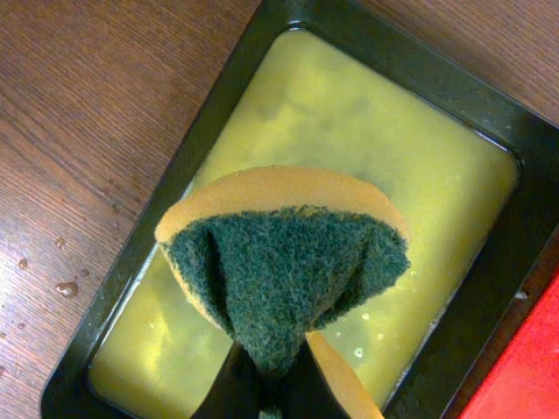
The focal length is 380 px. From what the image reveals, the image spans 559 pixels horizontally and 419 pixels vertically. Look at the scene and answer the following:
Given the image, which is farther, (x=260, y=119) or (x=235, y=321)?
(x=260, y=119)

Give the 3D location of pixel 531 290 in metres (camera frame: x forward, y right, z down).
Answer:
(0.239, 0.160, 0.051)

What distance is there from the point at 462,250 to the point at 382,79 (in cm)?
11.7

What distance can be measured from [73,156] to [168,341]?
0.418 feet

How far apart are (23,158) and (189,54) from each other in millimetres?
120

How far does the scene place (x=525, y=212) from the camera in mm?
217

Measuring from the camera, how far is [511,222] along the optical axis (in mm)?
223

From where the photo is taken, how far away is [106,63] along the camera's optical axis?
0.228 meters

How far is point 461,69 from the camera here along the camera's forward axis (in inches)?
7.61

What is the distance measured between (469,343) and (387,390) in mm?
63

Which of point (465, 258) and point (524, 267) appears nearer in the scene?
point (524, 267)

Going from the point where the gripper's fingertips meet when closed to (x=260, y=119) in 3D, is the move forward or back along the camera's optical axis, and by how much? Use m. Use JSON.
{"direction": "forward", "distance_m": 0.134}

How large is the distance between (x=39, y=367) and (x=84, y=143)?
14.2 centimetres

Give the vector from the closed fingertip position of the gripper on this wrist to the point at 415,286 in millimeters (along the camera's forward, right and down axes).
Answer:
(140, 86, 14)

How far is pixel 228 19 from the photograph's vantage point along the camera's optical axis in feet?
0.753

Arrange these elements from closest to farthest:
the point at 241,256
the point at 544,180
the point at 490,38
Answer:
1. the point at 241,256
2. the point at 544,180
3. the point at 490,38

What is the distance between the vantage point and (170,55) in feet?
0.752

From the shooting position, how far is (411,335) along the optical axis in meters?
0.236

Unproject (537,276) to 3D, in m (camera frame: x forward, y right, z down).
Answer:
(0.239, 0.164, 0.043)

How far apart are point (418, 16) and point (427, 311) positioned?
18.2 centimetres

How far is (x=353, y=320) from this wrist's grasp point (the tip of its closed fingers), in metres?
0.152

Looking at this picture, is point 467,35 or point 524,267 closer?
point 524,267

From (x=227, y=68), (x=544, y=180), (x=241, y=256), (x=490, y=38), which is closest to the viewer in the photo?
(x=241, y=256)

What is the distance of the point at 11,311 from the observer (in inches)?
9.07

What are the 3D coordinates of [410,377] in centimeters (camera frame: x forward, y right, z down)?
(23.1, 8.0, 10.3)

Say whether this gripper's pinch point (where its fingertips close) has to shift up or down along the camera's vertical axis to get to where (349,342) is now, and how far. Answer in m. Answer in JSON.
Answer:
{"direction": "down", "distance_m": 0.049}

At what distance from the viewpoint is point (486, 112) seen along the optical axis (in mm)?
214
